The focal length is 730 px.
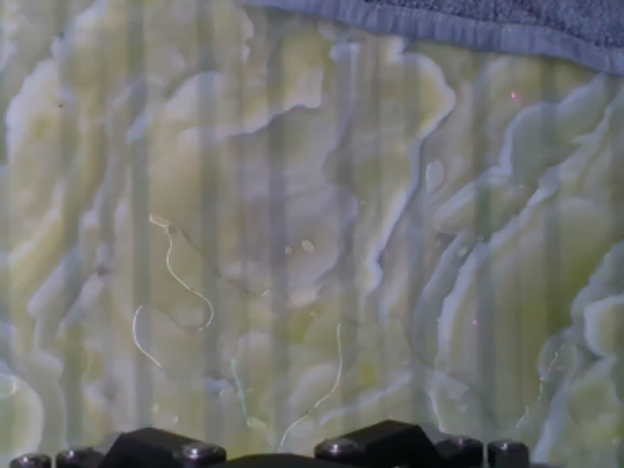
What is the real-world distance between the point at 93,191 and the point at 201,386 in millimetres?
129

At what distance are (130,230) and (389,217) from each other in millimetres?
151

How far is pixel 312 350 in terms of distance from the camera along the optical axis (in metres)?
0.43

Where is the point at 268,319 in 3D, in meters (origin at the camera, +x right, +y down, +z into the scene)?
(-0.026, 0.050, 0.425)

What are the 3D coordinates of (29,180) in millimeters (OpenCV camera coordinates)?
(-162, -31, 416)

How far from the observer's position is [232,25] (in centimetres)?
42.2

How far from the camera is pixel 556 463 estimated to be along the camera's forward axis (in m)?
0.43

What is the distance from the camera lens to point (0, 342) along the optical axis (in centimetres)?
41.6

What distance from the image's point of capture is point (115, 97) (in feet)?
1.37

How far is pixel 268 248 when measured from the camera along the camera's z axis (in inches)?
16.74

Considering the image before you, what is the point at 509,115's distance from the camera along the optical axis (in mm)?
432

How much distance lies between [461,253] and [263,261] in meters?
0.12

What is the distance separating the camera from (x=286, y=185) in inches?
16.75

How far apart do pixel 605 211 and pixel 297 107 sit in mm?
190

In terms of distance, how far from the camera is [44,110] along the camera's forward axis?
41.6 centimetres

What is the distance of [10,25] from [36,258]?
0.14m

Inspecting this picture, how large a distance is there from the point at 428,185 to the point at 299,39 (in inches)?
4.48

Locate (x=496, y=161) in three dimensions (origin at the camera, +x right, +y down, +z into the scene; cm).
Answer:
(10.8, -4.3, 43.2)
